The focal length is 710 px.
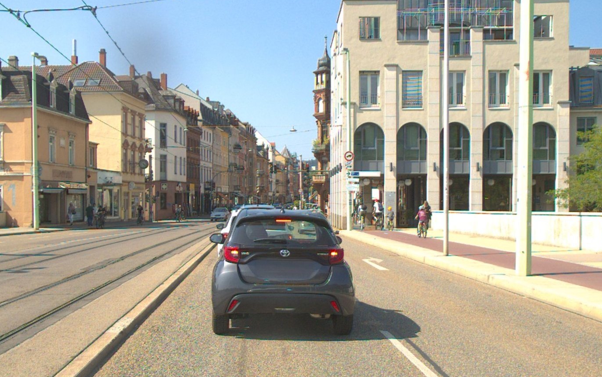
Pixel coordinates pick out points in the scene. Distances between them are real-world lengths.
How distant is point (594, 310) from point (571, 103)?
136 ft

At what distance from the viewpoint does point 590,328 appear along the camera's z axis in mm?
9627

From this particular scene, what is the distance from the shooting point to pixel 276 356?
7520 mm

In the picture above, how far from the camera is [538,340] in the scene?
8.73m

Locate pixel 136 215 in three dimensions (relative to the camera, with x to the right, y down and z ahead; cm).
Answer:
(-1710, 264, 7324)

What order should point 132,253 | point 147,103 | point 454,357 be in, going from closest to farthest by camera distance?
point 454,357
point 132,253
point 147,103

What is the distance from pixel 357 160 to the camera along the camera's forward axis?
48.0 metres

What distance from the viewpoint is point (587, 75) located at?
161ft

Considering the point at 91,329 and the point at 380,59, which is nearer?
the point at 91,329

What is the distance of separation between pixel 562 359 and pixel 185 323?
465cm

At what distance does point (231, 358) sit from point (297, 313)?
41.1 inches

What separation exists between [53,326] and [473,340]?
5.07 m

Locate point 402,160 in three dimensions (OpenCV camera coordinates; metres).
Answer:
(6.81, -1.79, 48.06)

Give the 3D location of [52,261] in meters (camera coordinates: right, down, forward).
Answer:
(-6.72, 1.88, 18.88)

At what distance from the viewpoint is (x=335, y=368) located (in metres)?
6.91

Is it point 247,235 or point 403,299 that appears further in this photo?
point 403,299

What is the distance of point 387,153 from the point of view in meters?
47.7

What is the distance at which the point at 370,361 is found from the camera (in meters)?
7.33

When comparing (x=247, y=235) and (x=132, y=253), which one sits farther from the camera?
(x=132, y=253)

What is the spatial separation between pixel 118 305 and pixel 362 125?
38.8 m

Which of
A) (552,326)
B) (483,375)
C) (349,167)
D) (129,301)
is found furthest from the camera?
(349,167)

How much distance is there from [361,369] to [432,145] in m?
42.0

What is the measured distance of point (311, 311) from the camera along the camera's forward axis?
325 inches
